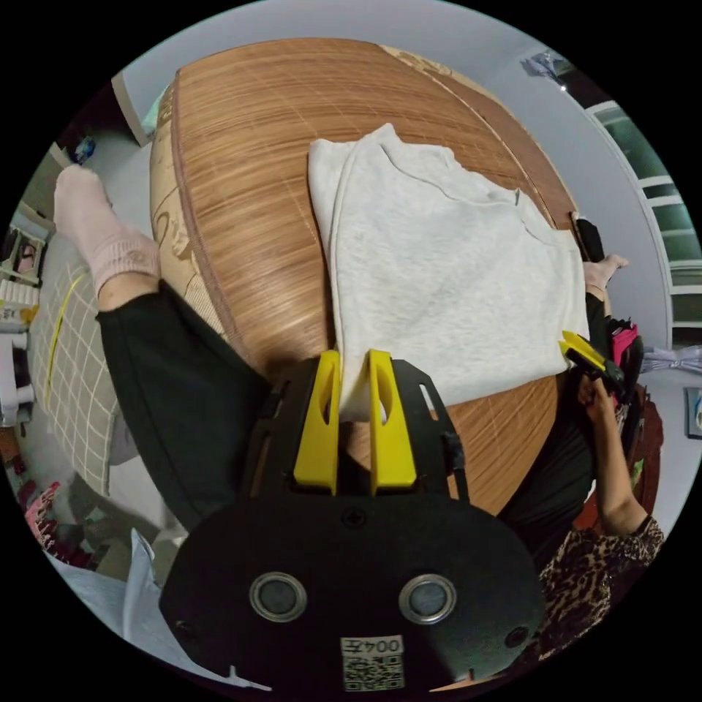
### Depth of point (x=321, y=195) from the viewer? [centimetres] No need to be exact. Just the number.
17

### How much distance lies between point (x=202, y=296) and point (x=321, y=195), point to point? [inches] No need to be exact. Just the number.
6

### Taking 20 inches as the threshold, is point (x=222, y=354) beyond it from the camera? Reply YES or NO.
NO.

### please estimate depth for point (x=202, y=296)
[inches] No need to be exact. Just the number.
6

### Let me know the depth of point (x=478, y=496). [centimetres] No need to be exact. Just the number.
28

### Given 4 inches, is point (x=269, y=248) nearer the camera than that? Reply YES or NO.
NO.

